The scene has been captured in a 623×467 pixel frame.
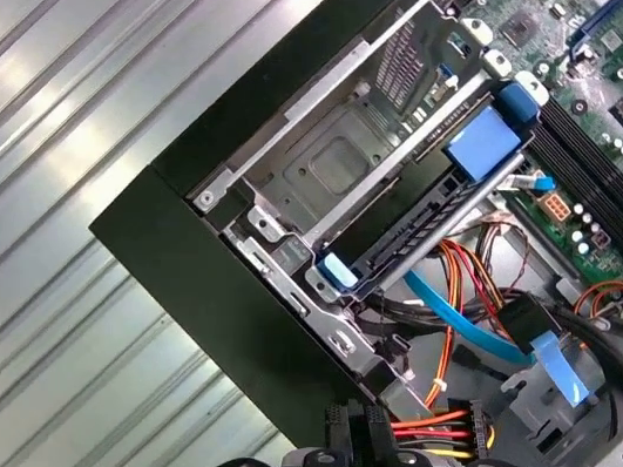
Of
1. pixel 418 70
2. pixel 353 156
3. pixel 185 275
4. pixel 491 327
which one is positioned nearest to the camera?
pixel 185 275

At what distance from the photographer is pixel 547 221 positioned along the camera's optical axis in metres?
0.331

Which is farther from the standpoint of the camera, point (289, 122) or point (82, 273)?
point (82, 273)

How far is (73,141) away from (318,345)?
0.935 ft

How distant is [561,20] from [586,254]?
17.2 centimetres

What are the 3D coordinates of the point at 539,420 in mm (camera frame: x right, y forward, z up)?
(146, 287, -120)

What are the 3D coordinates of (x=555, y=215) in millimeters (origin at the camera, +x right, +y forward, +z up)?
(172, 320, 13)

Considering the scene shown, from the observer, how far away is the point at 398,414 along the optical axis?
0.604 ft

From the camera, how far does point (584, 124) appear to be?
0.332 m

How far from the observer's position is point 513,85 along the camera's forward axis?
190mm

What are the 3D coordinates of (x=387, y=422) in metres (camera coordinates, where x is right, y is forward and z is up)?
(0.022, 0.134, -0.056)

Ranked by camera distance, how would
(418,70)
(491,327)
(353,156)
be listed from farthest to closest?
(353,156)
(491,327)
(418,70)

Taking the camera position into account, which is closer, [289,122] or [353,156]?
[289,122]

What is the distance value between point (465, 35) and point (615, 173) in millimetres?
202

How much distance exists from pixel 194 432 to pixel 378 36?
1.020ft

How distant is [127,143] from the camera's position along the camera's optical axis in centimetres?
36.3

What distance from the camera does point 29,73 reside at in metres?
0.364

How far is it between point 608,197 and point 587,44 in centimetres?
11.4

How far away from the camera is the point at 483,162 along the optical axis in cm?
19.6

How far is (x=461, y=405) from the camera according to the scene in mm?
172

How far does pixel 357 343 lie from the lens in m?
0.185

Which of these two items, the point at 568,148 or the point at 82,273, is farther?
the point at 82,273

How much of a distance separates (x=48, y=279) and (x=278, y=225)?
253 millimetres
